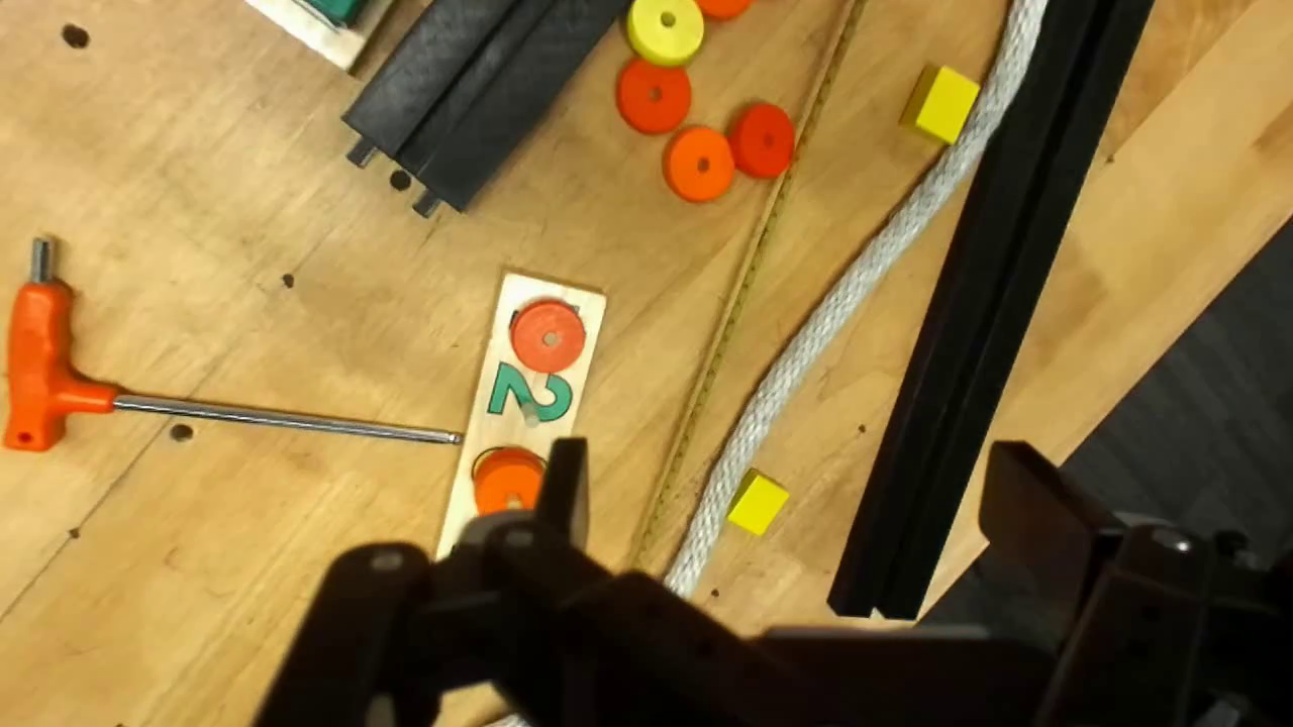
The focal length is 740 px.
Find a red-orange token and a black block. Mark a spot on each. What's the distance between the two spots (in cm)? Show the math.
Red-orange token: pixel (534, 349), depth ≈ 36.5 cm
Black block: pixel (496, 91), depth ≈ 33.1 cm
Offset in the image plane ≈ 11.6 cm
Depth offset = 36.5 - 33.1 = 3.4 cm
Distance = √(offset in the image plane² + depth offset²) = √(11.6² + 3.4²) = 12.1 cm
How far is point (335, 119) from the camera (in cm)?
33.0
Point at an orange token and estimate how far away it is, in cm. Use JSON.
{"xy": [505, 479], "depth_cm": 37.1}
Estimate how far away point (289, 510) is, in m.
0.375
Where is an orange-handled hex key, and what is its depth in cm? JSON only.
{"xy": [282, 416], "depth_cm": 35.5}
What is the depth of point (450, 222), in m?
0.356
